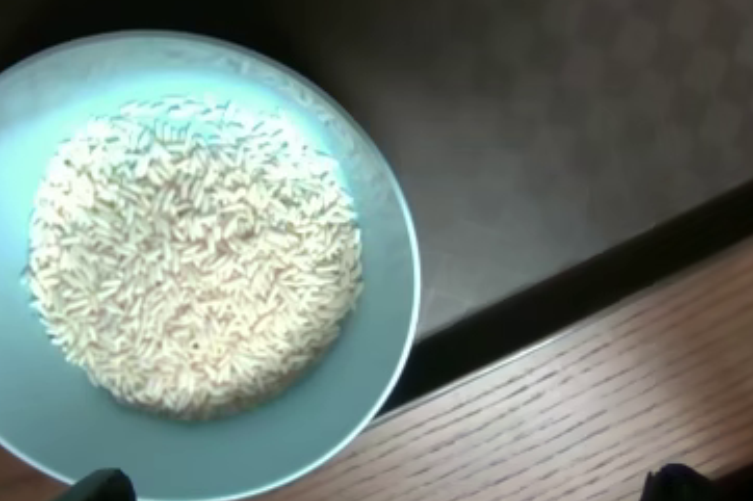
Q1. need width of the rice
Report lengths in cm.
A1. Probably around 9.3 cm.

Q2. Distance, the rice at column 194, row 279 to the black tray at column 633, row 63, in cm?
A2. Roughly 14.5 cm.

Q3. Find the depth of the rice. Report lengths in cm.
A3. Depth: 19.1 cm.

